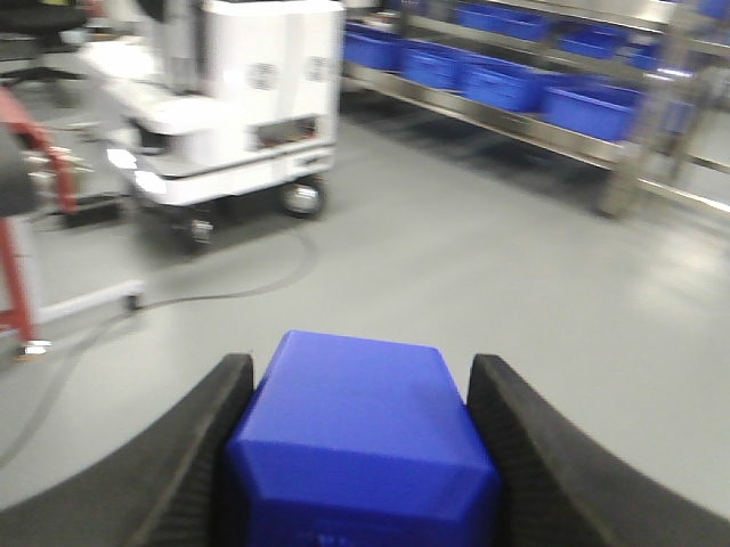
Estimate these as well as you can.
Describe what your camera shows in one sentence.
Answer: A blue object sits between two dark gripper fingers in the foreground, with a grey floor, a white wheeled machine and shelves of blue bins blurred behind it.
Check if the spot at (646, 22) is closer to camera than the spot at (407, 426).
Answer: no
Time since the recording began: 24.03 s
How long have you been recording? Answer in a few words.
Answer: 24.03 s
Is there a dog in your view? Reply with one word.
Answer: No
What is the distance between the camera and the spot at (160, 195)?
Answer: That's 1.91 m.
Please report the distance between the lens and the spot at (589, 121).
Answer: Roughly 2.42 m.
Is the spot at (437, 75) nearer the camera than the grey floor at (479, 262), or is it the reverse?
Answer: The grey floor at (479, 262).
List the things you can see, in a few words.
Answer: Blue object, dark gripper fingers, white wheeled machine, blue bins, shelves, cable, grey floor
